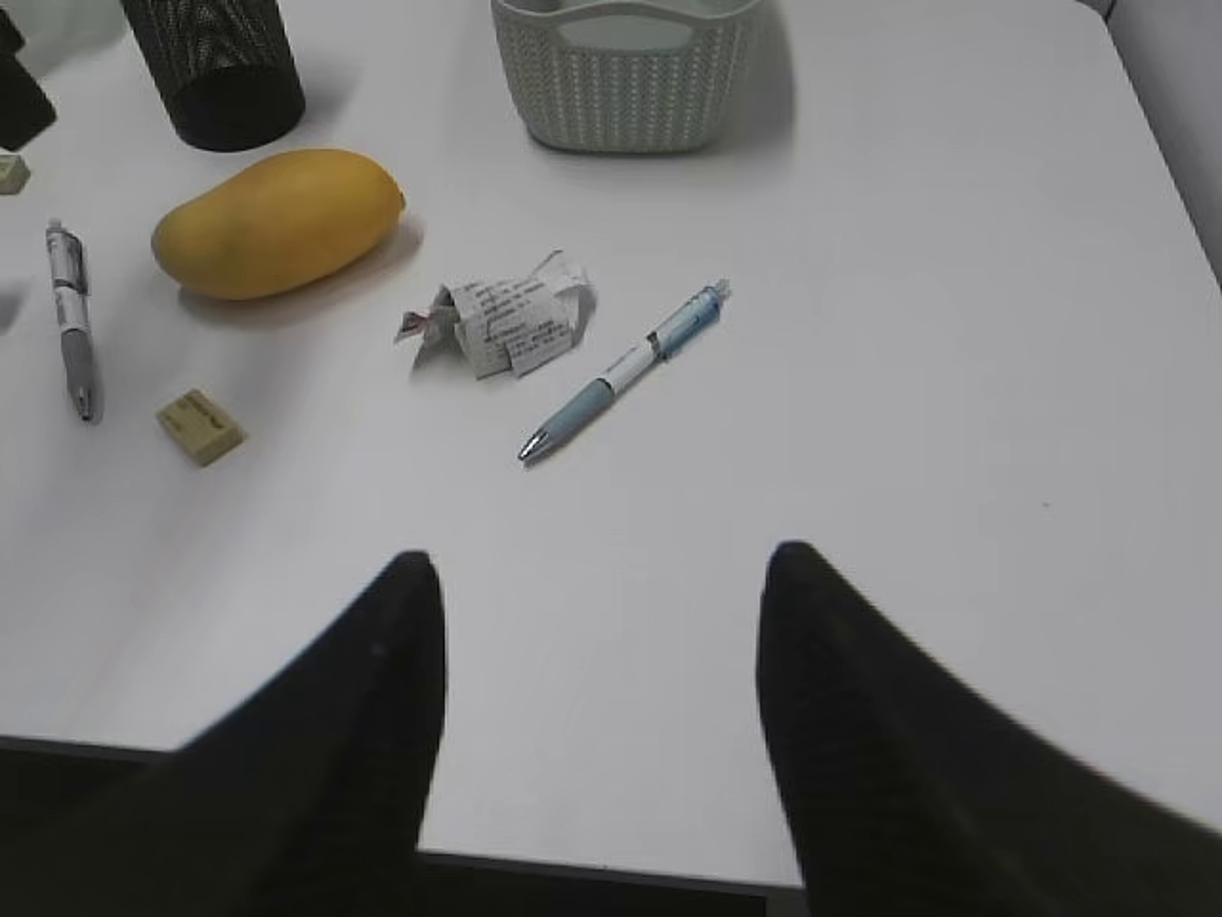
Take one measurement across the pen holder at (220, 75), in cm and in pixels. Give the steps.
Actual size ≈ 7.4 cm
Edges: (156, 83), (288, 46)
Apparent size = √((288 - 156)² + (83 - 46)²) = 137 px
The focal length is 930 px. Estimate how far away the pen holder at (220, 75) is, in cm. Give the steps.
Depth = focal length × actual size / apparent size = 930 × 7.4 / 137 = 50.2 cm
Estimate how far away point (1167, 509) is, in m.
0.390
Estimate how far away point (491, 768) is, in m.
0.326
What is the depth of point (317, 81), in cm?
58.1
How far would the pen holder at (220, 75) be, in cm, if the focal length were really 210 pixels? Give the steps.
Depth = focal length × actual size / apparent size = 210 × 7.4 / 137 = 11.3 cm
